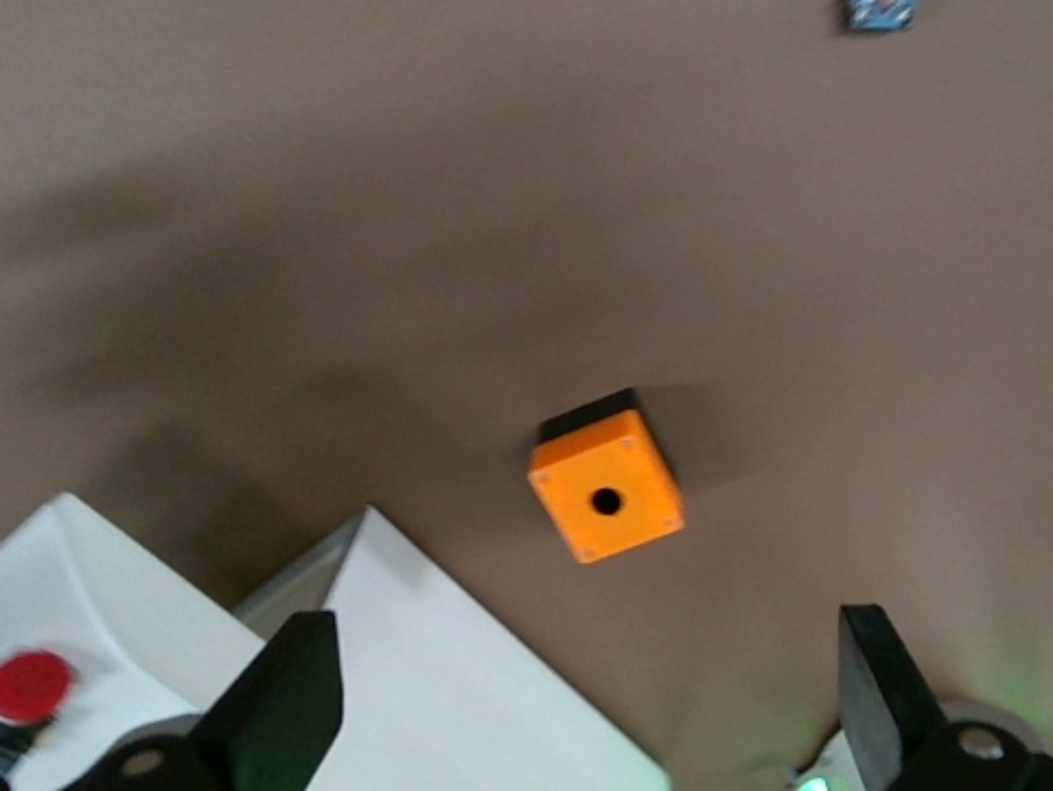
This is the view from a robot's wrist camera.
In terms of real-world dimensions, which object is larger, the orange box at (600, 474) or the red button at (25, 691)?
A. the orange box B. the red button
A.

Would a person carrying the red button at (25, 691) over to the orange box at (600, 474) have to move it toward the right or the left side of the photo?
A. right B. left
A.

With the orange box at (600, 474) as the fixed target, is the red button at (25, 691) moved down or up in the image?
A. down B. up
B.

